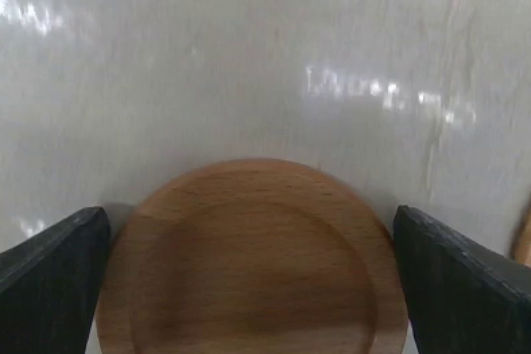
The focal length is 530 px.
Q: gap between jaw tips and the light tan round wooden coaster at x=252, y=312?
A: It measures 2.7 cm.
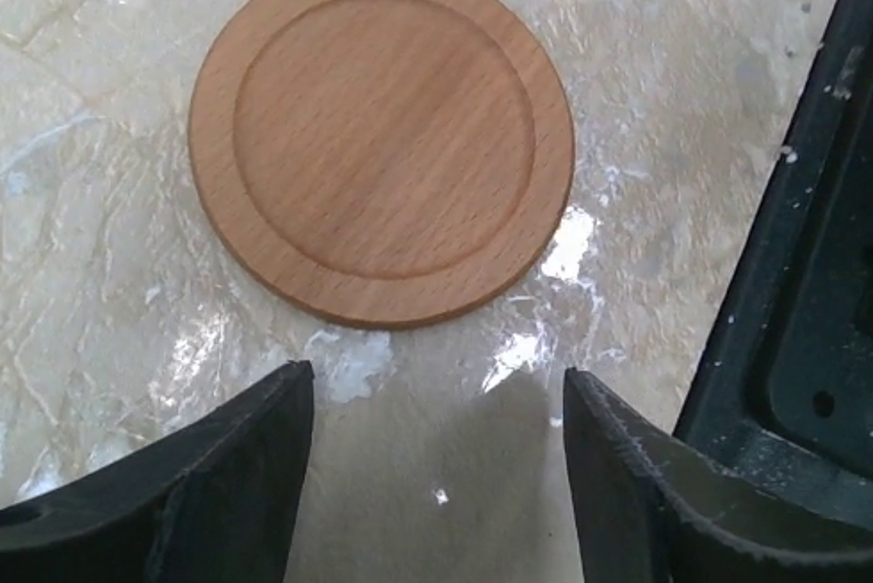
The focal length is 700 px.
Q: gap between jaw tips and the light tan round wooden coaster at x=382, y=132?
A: It measures 6.2 cm.
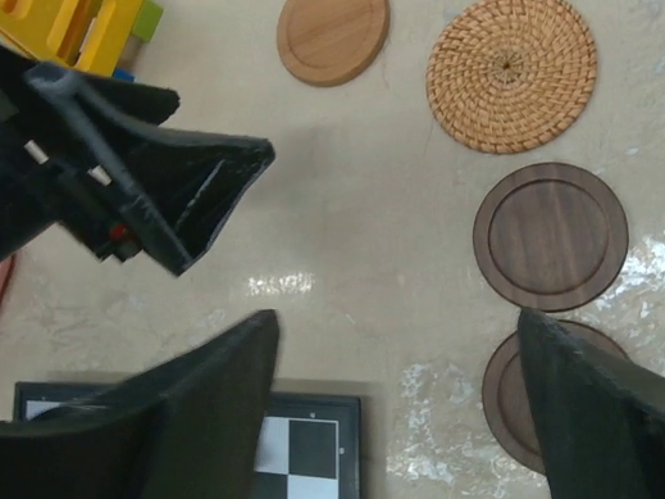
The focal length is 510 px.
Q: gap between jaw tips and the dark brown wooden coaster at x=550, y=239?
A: It measures 17.9 cm.
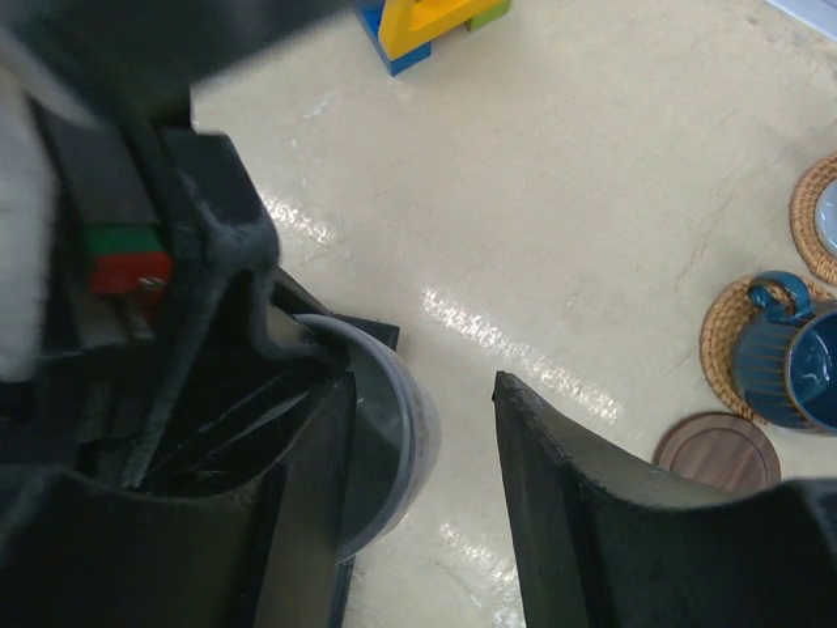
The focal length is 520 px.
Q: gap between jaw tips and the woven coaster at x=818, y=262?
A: It measures 35.1 cm.
